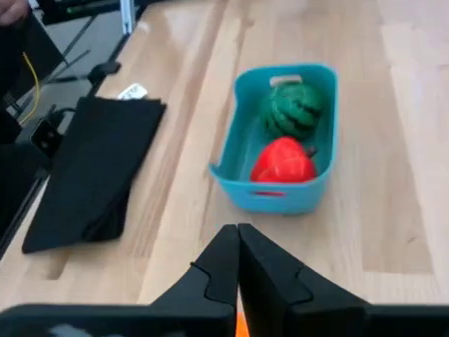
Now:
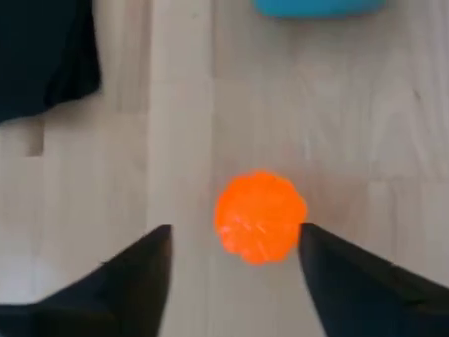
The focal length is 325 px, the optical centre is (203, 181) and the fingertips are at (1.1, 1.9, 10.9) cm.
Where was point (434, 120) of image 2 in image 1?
[343, 286]
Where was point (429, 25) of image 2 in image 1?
[336, 229]
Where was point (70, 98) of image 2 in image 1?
[95, 240]
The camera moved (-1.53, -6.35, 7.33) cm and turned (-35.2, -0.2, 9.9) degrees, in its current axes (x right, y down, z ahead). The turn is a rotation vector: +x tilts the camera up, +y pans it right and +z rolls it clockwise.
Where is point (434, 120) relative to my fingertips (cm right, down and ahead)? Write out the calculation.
Match in image 1: (343, 286)
Lens distortion: small
With the camera's turn undone = (343, 286) rotated by (35.2, 0.2, -9.9) degrees = (345, 54)
Shift in x = 345 - 434 = -89 px
Pixels from centre = 345 - 203 = 142 px
Depth = (focal length * move right - pixels from centre * move ahead) / shift = (325 * (-1.53) - 142 * 7.33) / (-89) = (-497.25 - 1040.86) / (-89) = -1538.11 / (-89) = 17.3 cm
Right of the camera = (x - centre x) * depth / focal length = (434 - 203) * 17.3 / 325 = 12.3 cm
Down from the camera = (y - centre y) * depth / focal length = (120 - 181) * 17.3 / 325 = -3.2 cm
From the fingertips = (right, down, depth) - fingertips = (12.3, -3.2, 17.3) - (1.1, 1.9, 10.9) = (11.2, -5.1, 6.4) cm
Is that point where the fingertips would close? no
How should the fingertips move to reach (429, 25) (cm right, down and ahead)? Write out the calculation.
Match in image 1: (336, 229)
Lens distortion: small
With the camera's turn undone = (336, 229) rotated by (35.2, 0.2, -9.9) degrees = (343, -11)
Shift in x = 343 - 429 = -86 px
Pixels from centre = 343 - 203 = 140 px
Depth = (focal length * move right - pixels from centre * move ahead) / shift = (325 * (-1.53) - 140 * 7.33) / (-86) = (-497.25 - 1026.2) / (-86) = -1523.45 / (-86) = 17.7 cm
Right of the camera: about 12.4 cm
Down from the camera: about -8.7 cm
From the fingertips = (right, down, depth) - fingertips = (12.4, -8.7, 17.7) - (1.1, 1.9, 10.9) = (11.3, -10.6, 6.8) cm
Is that point where the fingertips would close? no
